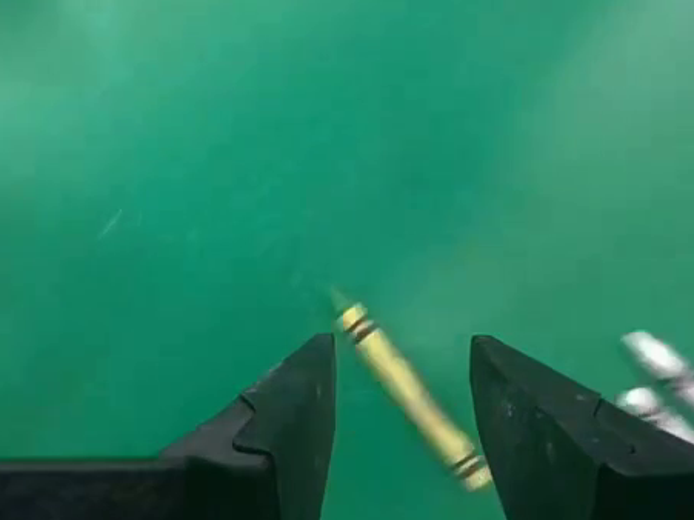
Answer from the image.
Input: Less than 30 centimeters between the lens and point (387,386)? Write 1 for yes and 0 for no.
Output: 1
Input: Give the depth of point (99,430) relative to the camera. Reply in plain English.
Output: 17.2 centimeters, roughly.
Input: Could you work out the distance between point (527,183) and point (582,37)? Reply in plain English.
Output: I'd say 7.4 centimeters.
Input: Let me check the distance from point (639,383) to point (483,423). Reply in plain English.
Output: 12.9 centimeters
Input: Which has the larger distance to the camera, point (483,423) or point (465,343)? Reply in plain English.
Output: That would be point (465,343).
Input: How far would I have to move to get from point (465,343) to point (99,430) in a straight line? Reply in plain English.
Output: That's roughly 13.4 centimeters.
